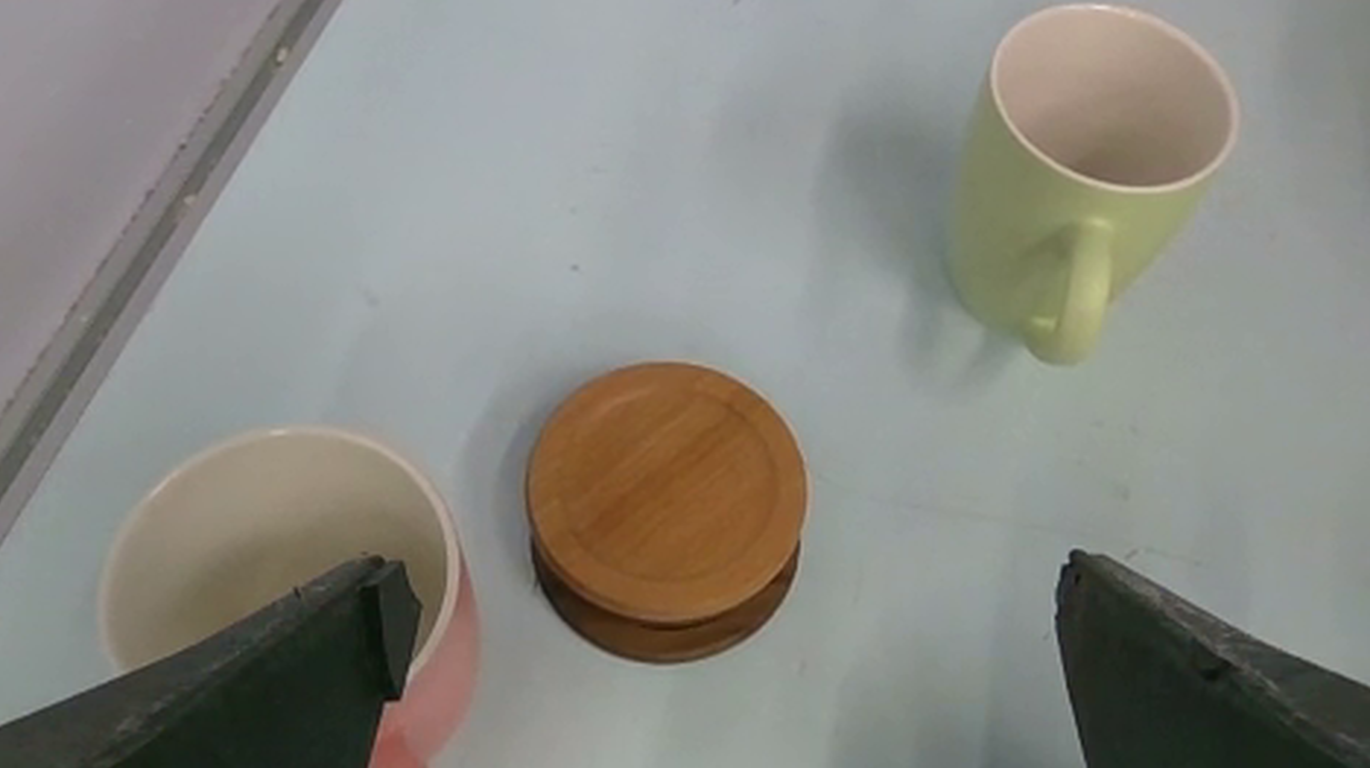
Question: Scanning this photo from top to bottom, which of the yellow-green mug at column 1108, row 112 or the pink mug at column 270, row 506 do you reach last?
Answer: the pink mug

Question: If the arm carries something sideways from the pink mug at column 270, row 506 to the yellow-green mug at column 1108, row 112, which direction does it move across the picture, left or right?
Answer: right

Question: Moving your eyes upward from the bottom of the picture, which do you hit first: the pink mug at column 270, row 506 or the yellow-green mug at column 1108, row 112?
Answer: the pink mug

